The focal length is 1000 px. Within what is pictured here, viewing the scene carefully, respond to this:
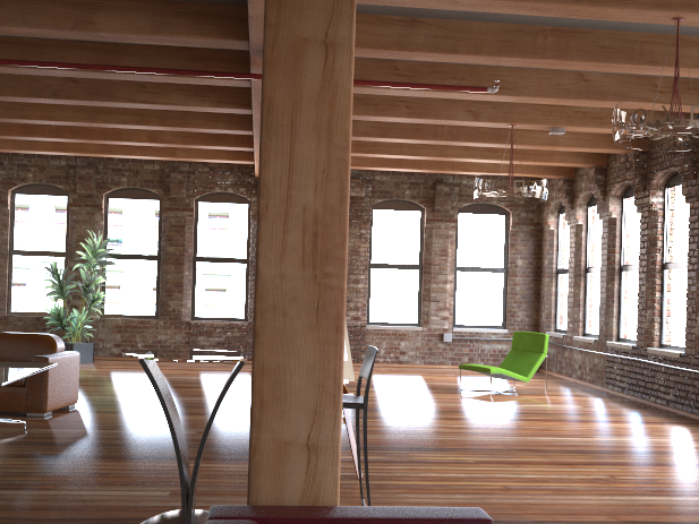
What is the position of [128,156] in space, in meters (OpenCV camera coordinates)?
(-3.24, -1.54, 14.87)

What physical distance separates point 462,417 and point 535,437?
1422 millimetres

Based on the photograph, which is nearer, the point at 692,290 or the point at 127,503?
the point at 127,503

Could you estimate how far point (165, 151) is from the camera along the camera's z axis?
1481 centimetres

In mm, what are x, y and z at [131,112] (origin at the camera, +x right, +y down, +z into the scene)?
(-2545, -1750, 11878)

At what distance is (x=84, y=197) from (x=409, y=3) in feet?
36.4

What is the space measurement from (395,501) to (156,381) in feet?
5.95

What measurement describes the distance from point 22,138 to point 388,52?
723cm

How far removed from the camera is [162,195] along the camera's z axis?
16.6 metres

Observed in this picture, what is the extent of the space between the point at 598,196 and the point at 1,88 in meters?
7.96

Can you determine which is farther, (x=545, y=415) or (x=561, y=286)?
(x=561, y=286)

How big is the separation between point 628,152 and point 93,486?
8526mm

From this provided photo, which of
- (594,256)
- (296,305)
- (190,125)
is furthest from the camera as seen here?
(594,256)

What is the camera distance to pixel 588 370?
1446 cm

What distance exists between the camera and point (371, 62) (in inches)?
361

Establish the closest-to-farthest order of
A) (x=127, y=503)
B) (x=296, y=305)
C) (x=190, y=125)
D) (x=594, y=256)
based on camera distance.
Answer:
(x=296, y=305) < (x=127, y=503) < (x=190, y=125) < (x=594, y=256)

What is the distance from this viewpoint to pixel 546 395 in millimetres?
12826

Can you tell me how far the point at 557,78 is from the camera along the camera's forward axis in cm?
933

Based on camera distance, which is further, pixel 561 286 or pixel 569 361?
pixel 561 286

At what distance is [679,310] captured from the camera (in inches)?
463

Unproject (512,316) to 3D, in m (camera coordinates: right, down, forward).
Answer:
(2.81, 0.94, 17.18)

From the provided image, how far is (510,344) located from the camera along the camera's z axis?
17.1 meters

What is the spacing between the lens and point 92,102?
1048 cm
